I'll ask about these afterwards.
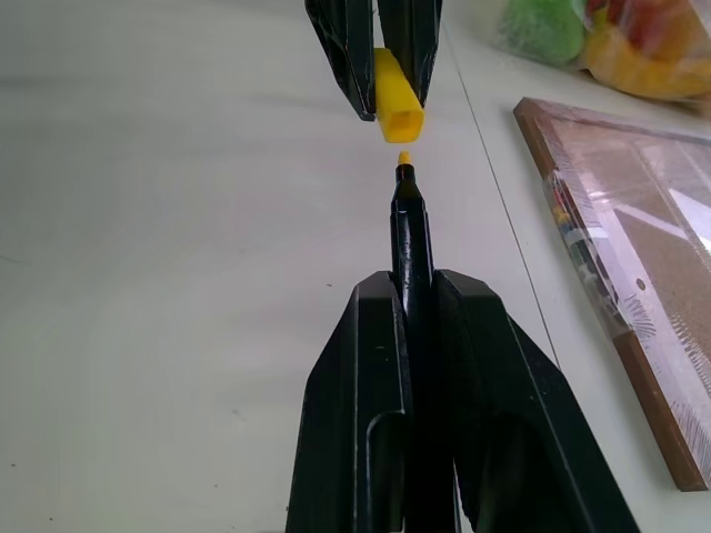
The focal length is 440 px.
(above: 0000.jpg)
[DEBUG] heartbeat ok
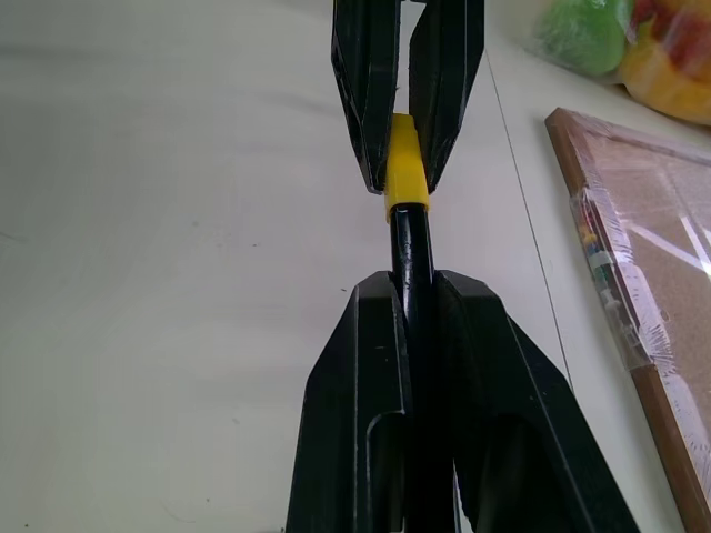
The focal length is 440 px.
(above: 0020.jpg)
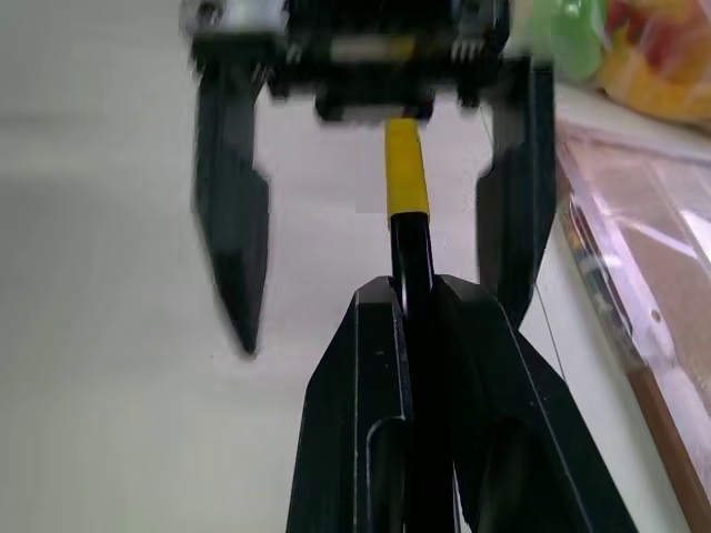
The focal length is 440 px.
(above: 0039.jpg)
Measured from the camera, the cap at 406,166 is 10.4 centimetres away.
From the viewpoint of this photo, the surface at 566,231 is 33.1 centimetres away.
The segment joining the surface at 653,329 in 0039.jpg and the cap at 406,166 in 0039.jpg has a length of 29.0 centimetres.
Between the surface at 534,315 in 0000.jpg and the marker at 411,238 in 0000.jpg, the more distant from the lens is the surface at 534,315 in 0000.jpg.
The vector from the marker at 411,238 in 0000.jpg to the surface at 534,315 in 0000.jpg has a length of 21.7 centimetres.
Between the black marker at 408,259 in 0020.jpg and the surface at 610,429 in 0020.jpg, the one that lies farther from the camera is the surface at 610,429 in 0020.jpg.
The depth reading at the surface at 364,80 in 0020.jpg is 10.9 centimetres.
